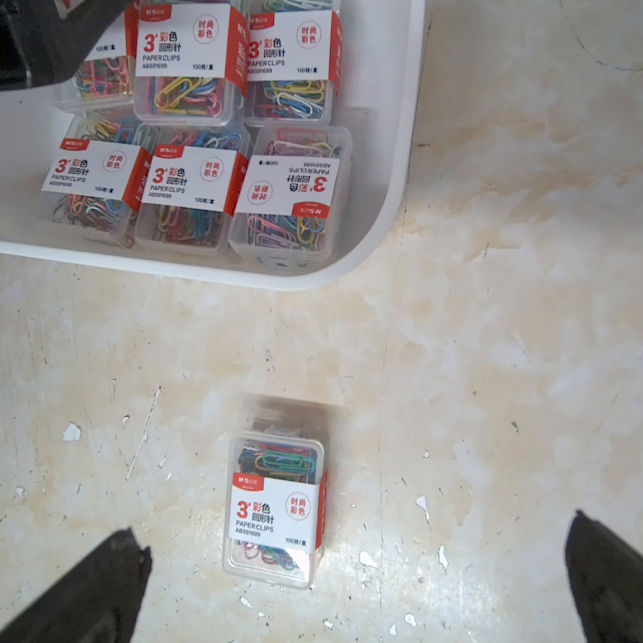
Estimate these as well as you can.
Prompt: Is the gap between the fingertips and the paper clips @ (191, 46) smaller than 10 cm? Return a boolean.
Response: false

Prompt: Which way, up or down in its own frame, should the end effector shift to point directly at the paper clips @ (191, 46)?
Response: up

